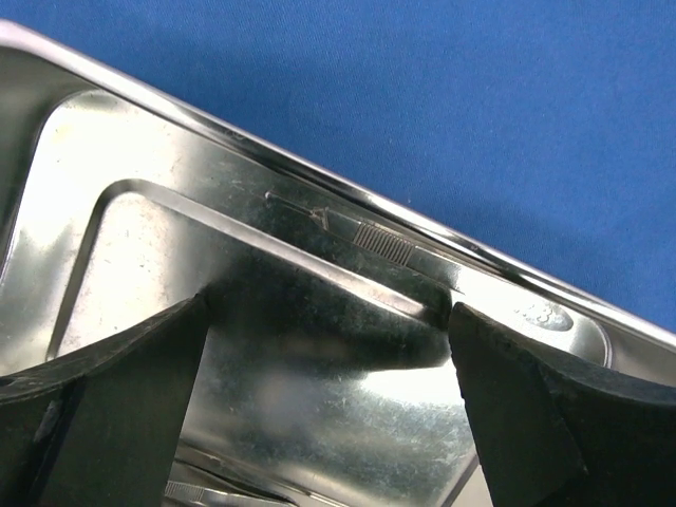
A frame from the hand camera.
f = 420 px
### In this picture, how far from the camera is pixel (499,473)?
approx. 103 mm

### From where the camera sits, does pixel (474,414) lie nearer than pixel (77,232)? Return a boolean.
true

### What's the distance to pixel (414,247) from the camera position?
approx. 146 mm

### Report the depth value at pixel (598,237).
approx. 144 mm

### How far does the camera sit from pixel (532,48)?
approx. 131 mm

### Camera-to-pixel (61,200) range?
approx. 145 mm

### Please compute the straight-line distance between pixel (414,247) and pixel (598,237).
approx. 65 mm

